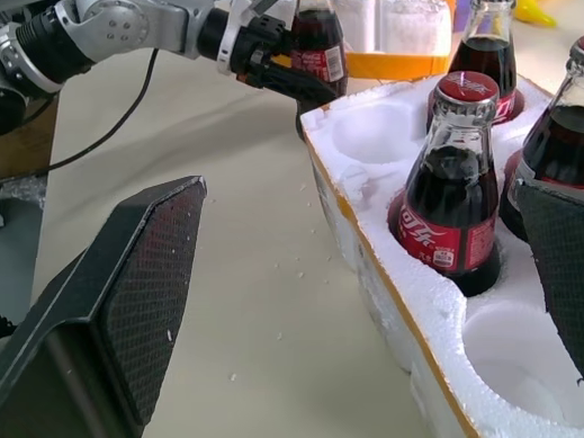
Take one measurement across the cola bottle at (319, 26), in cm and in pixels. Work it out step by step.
True size ≈ 4.3 cm
Endpoints: (291, 30), (339, 24)
Size in pixels = √((339 - 291)² + (30 - 24)²) = 48 px
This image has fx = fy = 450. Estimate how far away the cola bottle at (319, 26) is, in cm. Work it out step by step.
Depth = focal length · true size / size in pixels = 450 · 4.3 / 48 = 40.3 cm
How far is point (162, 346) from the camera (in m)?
0.074
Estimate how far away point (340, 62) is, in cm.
40.9
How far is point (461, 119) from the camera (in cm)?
19.7
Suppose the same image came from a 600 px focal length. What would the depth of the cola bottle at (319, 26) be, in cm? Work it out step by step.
Depth = focal length · true size / size in pixels = 600 · 4.3 / 48 = 53.8 cm
